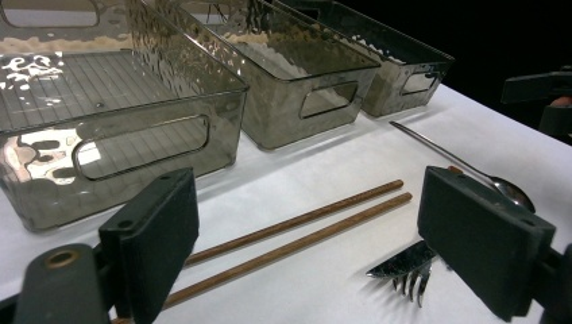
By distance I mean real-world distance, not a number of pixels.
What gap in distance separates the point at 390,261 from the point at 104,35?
404 mm

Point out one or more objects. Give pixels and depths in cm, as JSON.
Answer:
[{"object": "chopsticks", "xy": [304, 220], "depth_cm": 22.9}]

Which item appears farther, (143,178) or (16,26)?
(16,26)

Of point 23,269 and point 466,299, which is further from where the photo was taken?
point 466,299

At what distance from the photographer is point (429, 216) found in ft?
0.304

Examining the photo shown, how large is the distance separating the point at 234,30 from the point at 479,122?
423 millimetres

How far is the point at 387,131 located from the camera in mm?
374

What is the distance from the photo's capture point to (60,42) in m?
0.336

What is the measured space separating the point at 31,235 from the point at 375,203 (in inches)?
9.95

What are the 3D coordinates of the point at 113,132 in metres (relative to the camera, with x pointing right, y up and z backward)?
(-0.099, 0.017, -0.167)

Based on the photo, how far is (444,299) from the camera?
204mm

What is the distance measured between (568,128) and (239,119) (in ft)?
0.857

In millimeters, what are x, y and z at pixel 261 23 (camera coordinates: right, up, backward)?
(-41, 226, -475)

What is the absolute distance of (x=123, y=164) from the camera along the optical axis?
21.9 cm

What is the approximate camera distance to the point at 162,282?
7.3 centimetres

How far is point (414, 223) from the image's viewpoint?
10.14 inches

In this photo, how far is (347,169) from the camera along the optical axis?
0.971 feet

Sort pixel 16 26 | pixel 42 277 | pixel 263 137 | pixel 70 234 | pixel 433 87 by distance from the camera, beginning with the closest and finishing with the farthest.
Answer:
pixel 42 277
pixel 70 234
pixel 263 137
pixel 16 26
pixel 433 87
